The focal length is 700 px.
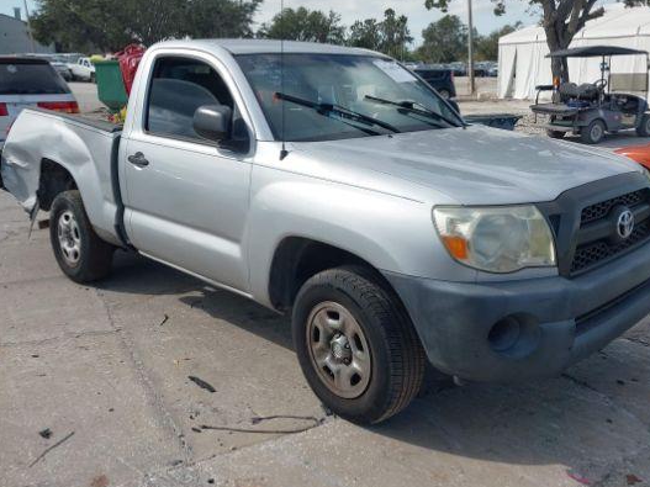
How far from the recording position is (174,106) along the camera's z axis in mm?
4453

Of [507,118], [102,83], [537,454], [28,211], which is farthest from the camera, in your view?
[507,118]

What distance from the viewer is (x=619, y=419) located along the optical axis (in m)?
3.48

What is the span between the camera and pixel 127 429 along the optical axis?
3462 mm

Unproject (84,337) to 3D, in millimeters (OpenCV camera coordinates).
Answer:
(-1571, 613, 4629)

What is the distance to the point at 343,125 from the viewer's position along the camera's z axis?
3.98 m

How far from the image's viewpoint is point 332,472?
3093 mm

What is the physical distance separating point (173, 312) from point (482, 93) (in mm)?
31302

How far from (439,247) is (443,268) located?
0.29 feet

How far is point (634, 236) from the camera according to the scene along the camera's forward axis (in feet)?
11.8

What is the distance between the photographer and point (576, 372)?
4.01m

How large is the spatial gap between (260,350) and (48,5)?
176 feet

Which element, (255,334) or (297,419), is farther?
(255,334)

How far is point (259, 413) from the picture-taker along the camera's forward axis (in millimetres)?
3612

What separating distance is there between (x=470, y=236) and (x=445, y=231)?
0.34ft

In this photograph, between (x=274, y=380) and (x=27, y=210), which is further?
(x=27, y=210)

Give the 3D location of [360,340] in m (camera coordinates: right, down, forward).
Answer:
(0.17, 0.45, 3.25)

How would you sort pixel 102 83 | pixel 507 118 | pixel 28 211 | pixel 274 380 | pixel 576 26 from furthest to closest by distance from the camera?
pixel 576 26, pixel 507 118, pixel 102 83, pixel 28 211, pixel 274 380

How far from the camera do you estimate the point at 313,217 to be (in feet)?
10.9

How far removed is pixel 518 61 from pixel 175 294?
2845 cm

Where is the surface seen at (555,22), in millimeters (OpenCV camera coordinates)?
(6193, -5928, 18591)

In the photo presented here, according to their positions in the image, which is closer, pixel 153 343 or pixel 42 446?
pixel 42 446

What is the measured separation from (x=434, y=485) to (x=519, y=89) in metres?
30.3
